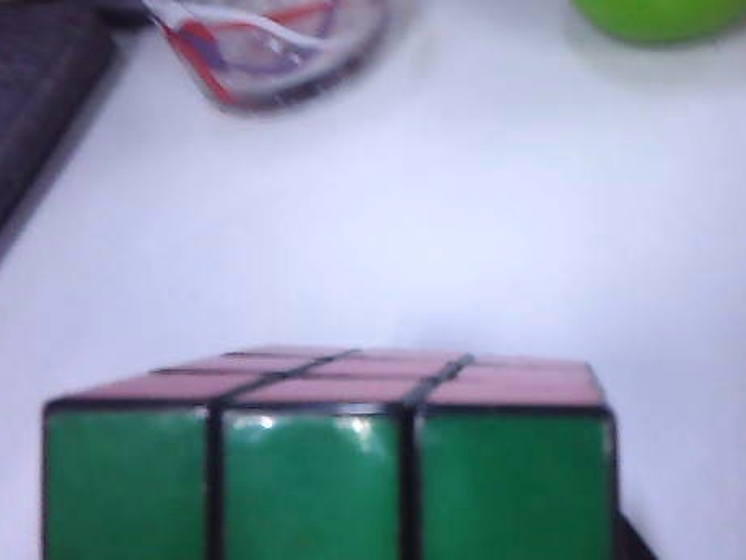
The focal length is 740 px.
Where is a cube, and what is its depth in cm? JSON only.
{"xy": [517, 455], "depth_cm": 6.9}
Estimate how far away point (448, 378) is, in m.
0.098
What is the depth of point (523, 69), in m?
0.234
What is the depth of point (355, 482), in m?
0.071
